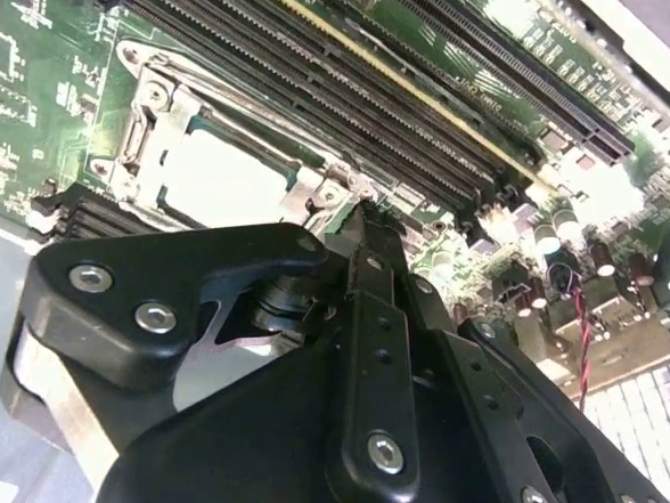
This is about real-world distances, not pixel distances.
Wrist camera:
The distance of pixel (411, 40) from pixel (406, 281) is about 7.1 centimeters.
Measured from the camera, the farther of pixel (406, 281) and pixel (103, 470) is pixel (406, 281).
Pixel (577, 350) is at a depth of 19.2 centimeters.
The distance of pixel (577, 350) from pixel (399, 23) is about 15.1 centimeters.
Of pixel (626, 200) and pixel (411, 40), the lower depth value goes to pixel (411, 40).
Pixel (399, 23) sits 13.0 centimeters from the camera.
